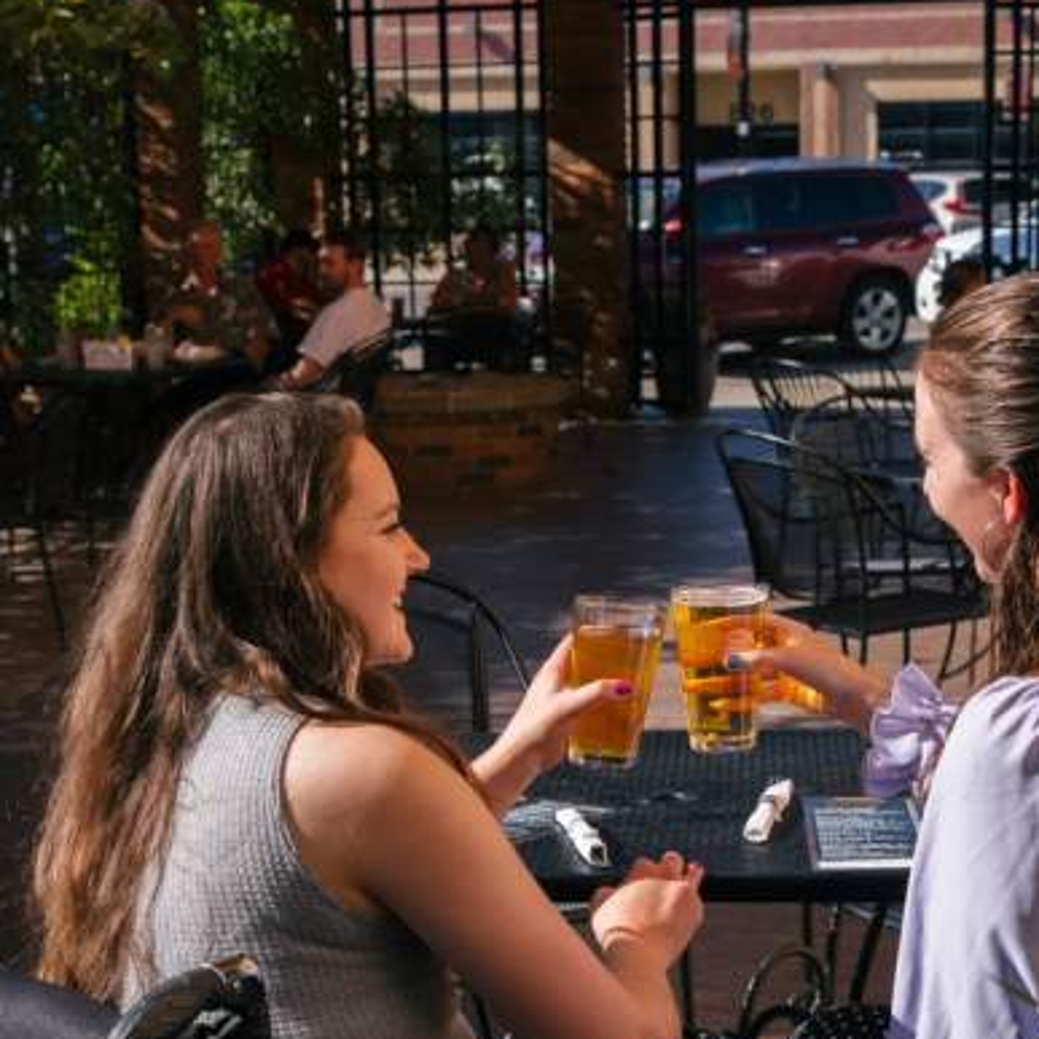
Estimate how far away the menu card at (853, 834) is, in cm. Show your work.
Endpoints: (806, 834), (916, 834)
True span ≈ 12.8 cm
Apparent span = 916 - 806 = 110 px
Focal length ≈ 2660 px
Distance = focal length × true span / apparent span = 2660 × 12.8 / 110 = 309.5 cm
